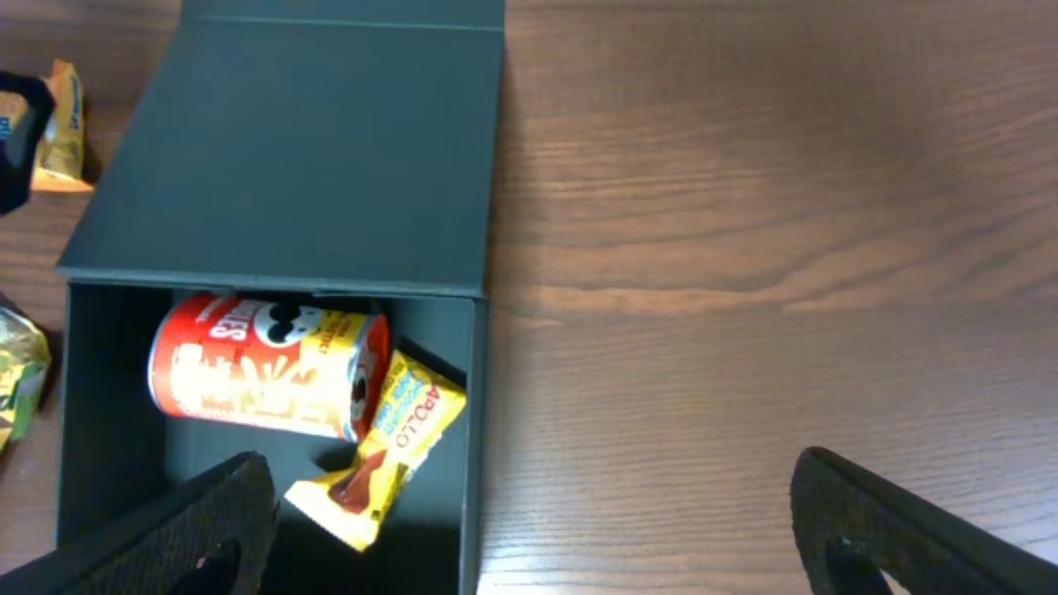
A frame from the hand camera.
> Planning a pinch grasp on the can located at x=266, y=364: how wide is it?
6.3 cm
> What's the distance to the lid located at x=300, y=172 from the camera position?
27.9 cm
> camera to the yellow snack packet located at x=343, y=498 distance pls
30.0 cm
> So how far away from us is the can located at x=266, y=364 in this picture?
26.1 cm
